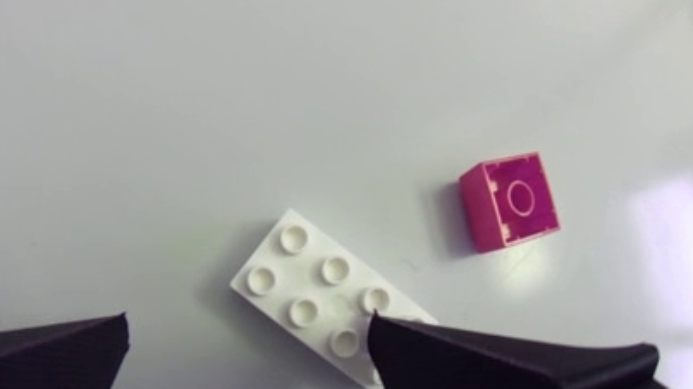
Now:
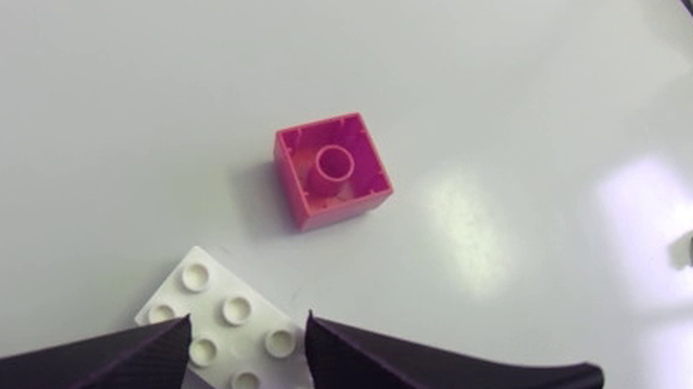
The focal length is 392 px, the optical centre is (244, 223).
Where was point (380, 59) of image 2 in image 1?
[532, 93]
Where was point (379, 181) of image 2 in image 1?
[551, 219]
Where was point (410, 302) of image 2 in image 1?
[546, 320]
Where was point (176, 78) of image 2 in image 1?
[361, 84]
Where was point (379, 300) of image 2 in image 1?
[526, 317]
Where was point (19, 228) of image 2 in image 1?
[190, 227]
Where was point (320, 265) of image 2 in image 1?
[489, 285]
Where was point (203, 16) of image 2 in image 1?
[378, 21]
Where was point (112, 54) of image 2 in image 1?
[288, 45]
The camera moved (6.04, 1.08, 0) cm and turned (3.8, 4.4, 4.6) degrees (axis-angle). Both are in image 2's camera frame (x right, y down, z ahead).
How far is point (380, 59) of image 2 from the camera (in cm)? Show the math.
Same point in image 1: (532, 93)
Lens distortion: too large to triangulate
Estimated depth ≈ 15.7 cm
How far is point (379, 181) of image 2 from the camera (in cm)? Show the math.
Same point in image 1: (551, 219)
Lens distortion: too large to triangulate
Estimated depth ≈ 12.2 cm
